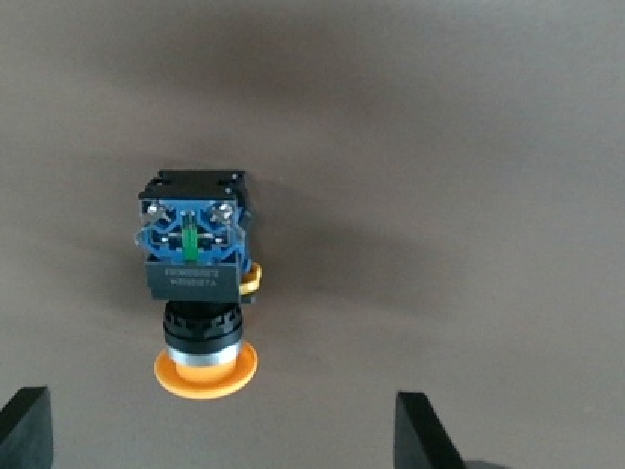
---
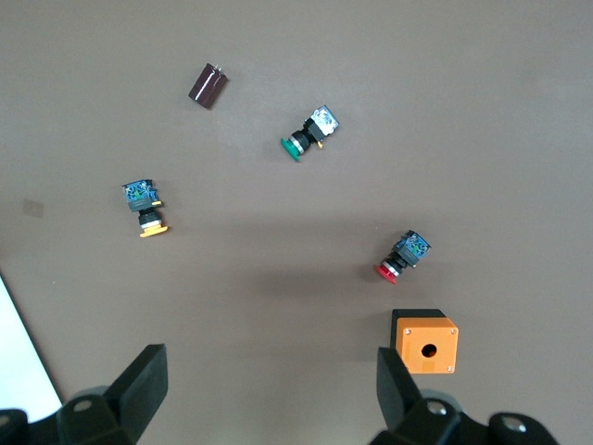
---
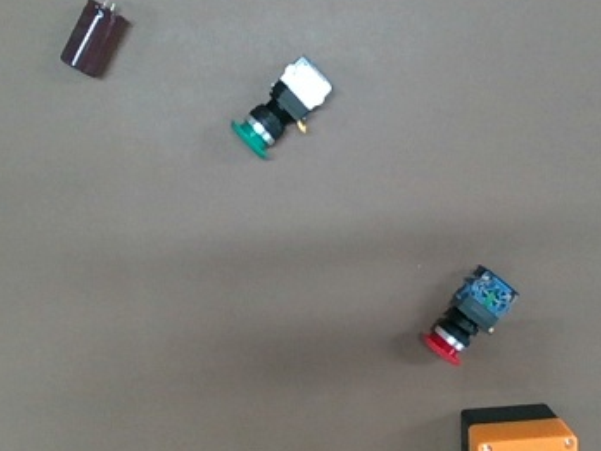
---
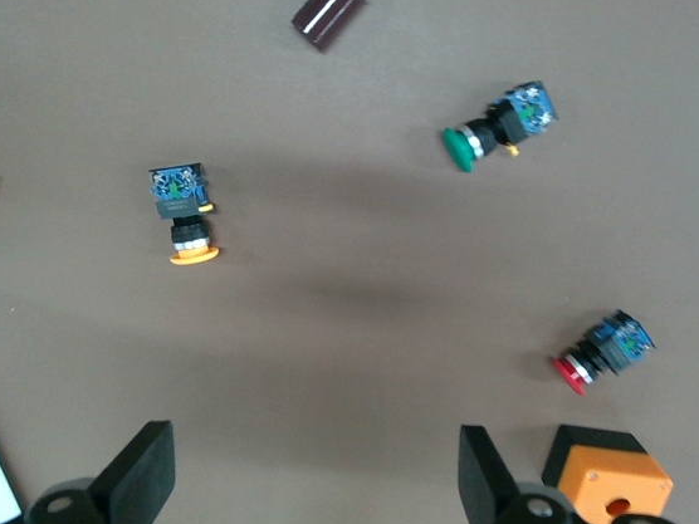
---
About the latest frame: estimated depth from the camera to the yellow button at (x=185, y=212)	382 millimeters.
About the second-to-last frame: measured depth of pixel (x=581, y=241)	543 millimeters.
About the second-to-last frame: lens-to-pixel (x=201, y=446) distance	574 millimeters.
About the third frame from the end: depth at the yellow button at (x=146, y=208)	501 millimeters.
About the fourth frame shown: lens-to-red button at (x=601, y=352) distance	415 millimeters.
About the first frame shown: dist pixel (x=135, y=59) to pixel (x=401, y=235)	116 millimeters.
